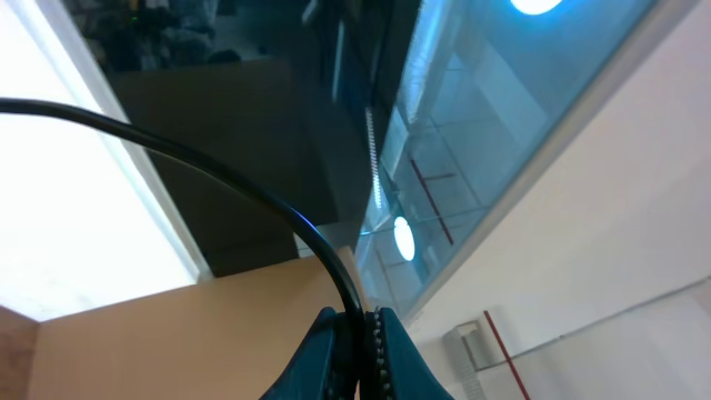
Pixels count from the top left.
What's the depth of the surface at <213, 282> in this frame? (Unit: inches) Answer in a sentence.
From the lens, the surface at <213, 282> is about 36.4 inches away.
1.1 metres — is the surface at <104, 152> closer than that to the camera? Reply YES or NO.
YES
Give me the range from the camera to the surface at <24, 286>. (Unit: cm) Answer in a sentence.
From the lens, the surface at <24, 286> is about 70.7 centimetres away.
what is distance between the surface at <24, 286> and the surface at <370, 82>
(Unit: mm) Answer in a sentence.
The segment joining the surface at <24, 286> and the surface at <370, 82> has a length of 784 millimetres.
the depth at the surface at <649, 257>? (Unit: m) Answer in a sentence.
Looking through the camera, the surface at <649, 257> is about 1.513 metres away.
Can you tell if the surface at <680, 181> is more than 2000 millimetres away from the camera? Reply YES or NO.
NO
